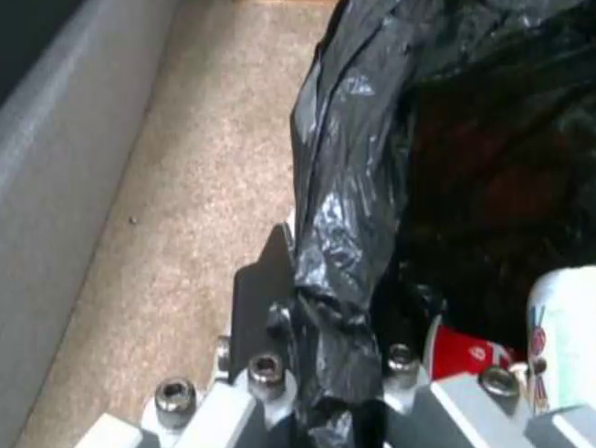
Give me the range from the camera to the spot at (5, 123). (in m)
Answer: 0.370 m
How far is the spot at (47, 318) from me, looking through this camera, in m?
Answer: 0.433 m
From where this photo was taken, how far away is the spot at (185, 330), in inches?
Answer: 18.5 in
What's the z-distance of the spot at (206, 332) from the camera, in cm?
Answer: 46.9 cm
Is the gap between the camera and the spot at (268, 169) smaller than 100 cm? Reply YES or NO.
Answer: YES
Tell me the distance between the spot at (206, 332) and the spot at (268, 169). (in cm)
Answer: 20.2 cm
